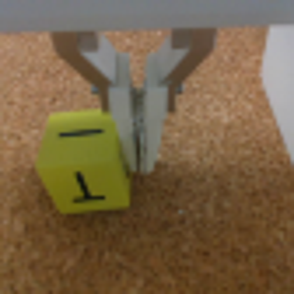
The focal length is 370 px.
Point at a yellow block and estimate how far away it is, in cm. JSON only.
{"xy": [78, 162], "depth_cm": 14.4}
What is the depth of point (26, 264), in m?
0.158
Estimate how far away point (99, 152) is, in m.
0.151
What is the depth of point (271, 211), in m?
0.179
